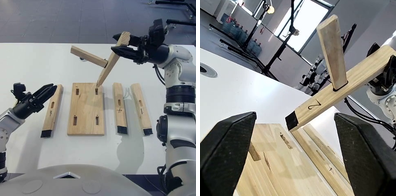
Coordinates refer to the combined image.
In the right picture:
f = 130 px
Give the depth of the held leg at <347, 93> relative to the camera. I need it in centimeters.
25.7 cm
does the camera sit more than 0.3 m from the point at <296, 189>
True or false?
False
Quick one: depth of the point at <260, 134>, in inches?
9.4 in
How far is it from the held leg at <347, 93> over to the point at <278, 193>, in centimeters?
19.9 cm
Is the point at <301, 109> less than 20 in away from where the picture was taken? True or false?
True
